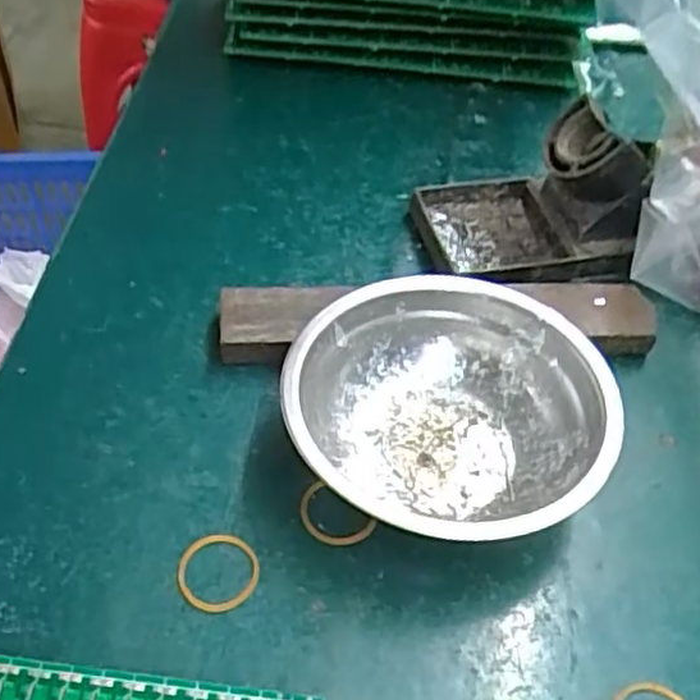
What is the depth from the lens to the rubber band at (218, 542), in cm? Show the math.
Opposite edges: (175, 574), (260, 574)
True span across the view ≈ 3.2 cm
Span in the image = 260 - 175 = 85 px
Focal length ≈ 810 px
Depth = focal length × true span / span in the image = 810 × 3.2 / 85 = 30.5 cm
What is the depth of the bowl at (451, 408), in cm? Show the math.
Opposite edges: (280, 408), (624, 408)
True span across the view ≈ 14.1 cm
Span in the image = 624 - 280 = 344 px
Depth = focal length × true span / span in the image = 810 × 14.1 / 344 = 33.2 cm
